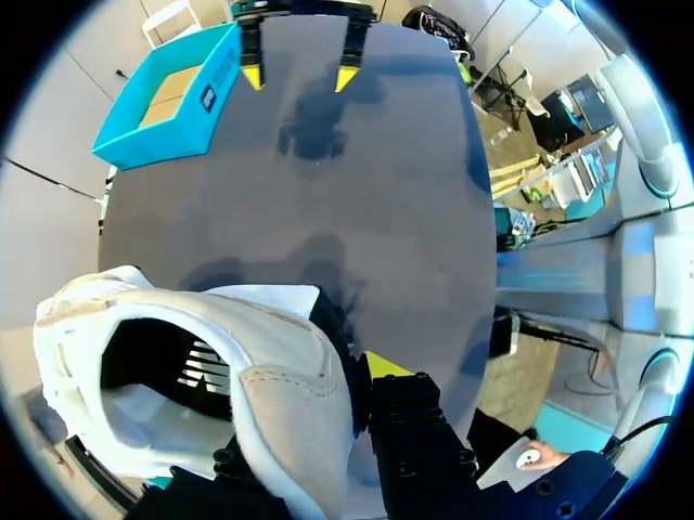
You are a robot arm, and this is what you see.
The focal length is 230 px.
Tell me the distance from the viewpoint to the spot at pixel (x=381, y=239). A rough figure will do.
I'd estimate 408 millimetres.
What is the distance between the camera and the spot at pixel (x=394, y=161)? A rough figure will do.
I'd say 419 millimetres.
Checking: how far is the spot at pixel (x=504, y=158) from my camera right now? A rough figure will do.
1349 millimetres.
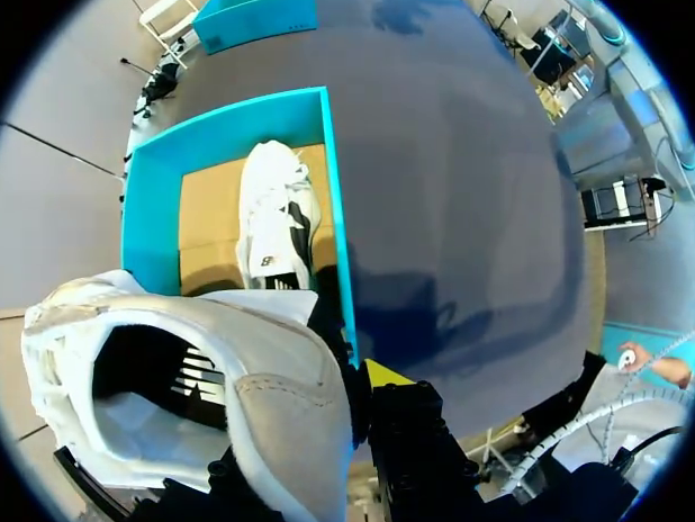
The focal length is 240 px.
Tell me the distance from the viewpoint to the spot at pixel (x=286, y=203). A rough figure will do.
I'd estimate 284 millimetres.
What is the distance between the camera and the spot at pixel (x=412, y=140)? A rough figure will do.
I'd say 378 millimetres.
Checking: how far is the spot at pixel (x=231, y=163) from my camera right now? A rough figure will do.
359 millimetres.
